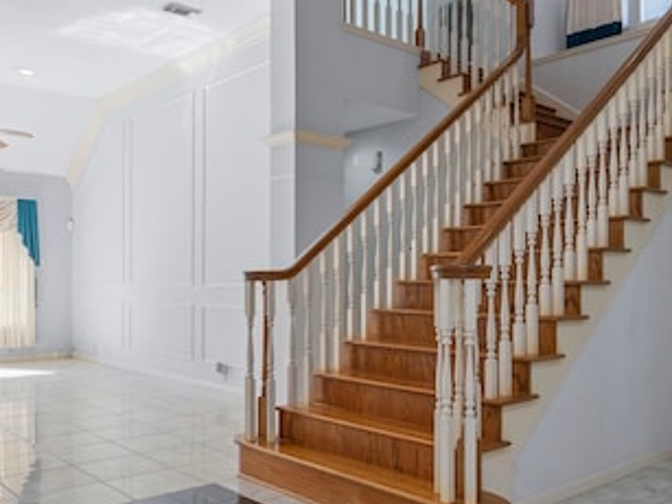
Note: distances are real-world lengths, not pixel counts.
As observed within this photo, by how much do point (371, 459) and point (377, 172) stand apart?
4065 millimetres

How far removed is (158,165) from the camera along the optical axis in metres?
7.56

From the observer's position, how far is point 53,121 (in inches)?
340

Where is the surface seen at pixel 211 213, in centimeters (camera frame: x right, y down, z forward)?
(-124, -38, 677)

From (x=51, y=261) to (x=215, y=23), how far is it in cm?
492

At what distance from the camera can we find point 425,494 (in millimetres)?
3020

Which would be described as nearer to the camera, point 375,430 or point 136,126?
point 375,430

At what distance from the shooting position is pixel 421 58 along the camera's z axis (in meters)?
6.16

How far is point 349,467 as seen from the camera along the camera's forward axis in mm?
3416

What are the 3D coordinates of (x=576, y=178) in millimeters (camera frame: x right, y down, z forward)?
(1313, -398, 3810)

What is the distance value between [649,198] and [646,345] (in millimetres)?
899

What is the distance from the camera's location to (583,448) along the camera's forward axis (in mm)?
3620

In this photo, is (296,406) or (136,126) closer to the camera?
(296,406)

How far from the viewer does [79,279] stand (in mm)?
9339

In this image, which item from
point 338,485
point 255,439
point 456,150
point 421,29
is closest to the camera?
point 338,485

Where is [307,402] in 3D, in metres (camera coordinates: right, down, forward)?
(-0.17, 0.89, 4.05)

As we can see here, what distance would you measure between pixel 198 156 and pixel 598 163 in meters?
4.15

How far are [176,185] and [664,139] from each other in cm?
472

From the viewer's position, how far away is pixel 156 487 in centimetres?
370

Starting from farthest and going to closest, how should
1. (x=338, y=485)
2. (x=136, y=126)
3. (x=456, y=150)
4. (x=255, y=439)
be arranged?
(x=136, y=126) > (x=456, y=150) > (x=255, y=439) > (x=338, y=485)

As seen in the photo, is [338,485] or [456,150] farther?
[456,150]

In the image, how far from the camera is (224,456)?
434 centimetres

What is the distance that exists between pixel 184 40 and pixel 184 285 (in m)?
2.45
